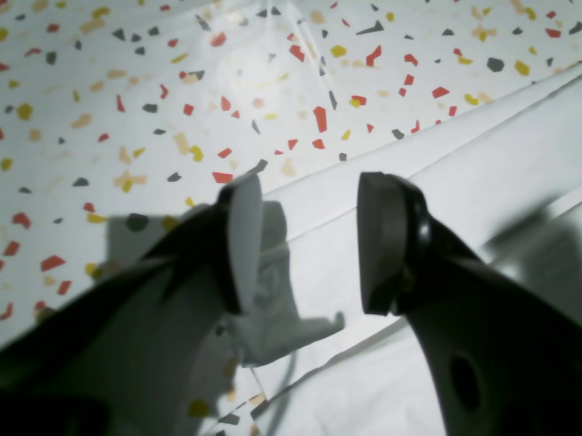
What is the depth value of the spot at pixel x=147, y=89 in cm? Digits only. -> 24.8
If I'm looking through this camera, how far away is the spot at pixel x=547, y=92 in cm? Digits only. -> 24.3
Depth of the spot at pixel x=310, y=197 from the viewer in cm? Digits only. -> 22.9
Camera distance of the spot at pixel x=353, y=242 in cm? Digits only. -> 22.5
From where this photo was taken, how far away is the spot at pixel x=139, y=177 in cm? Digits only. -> 23.7
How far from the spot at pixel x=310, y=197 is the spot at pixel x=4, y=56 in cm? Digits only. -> 23.8
